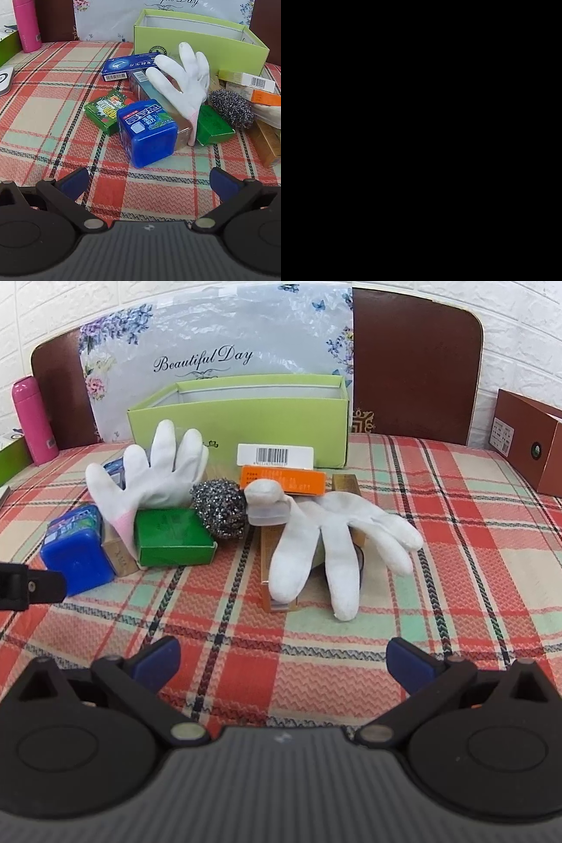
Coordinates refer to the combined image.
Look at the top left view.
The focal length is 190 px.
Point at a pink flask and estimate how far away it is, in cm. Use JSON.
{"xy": [25, 19], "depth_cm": 38.4}
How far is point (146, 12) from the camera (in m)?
0.430
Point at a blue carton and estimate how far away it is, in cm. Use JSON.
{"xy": [128, 66], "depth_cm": 32.8}
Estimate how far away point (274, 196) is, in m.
0.074
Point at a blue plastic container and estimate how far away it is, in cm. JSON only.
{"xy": [149, 134], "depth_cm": 19.2}
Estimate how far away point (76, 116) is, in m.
0.276
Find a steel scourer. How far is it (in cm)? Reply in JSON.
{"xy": [233, 108], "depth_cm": 24.6}
